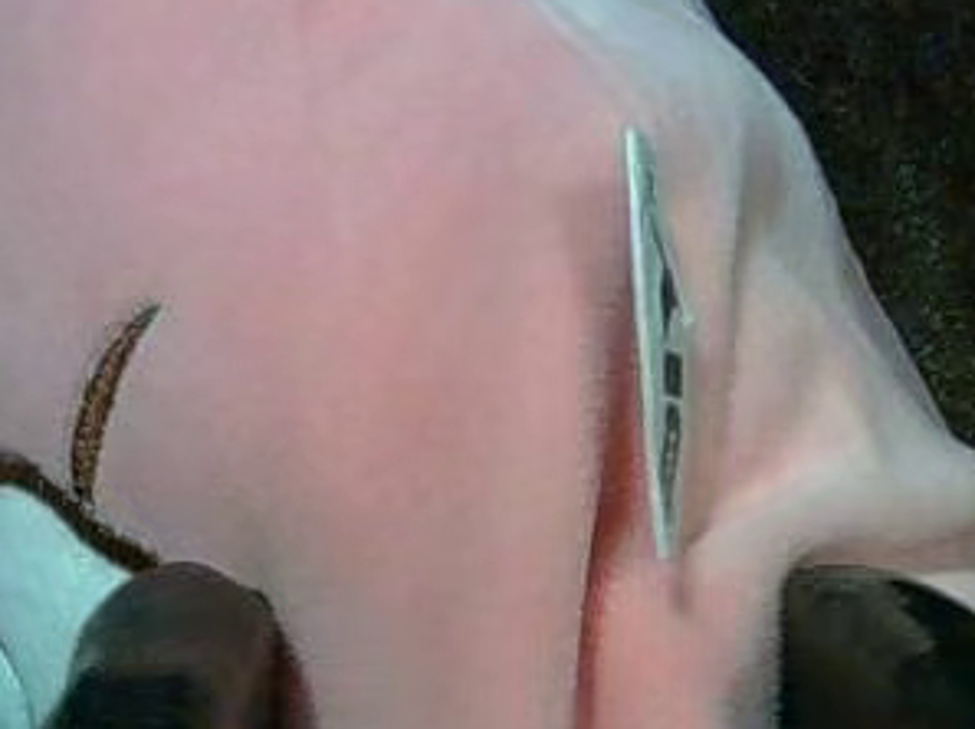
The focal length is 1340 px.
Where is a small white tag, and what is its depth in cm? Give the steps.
Position in the image: (658, 293)
Opposite edges: (652, 150), (679, 514)
Span in the image = sqrt((679 - 652)**2 + (514 - 150)**2) = 365 px
Physical span ~ 2.7 cm
Depth = focal length * physical span / span in the image = 1340 * 2.7 / 365 = 9.9 cm
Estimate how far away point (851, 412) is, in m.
0.100
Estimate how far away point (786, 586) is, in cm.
8.9
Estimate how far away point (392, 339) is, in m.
0.095
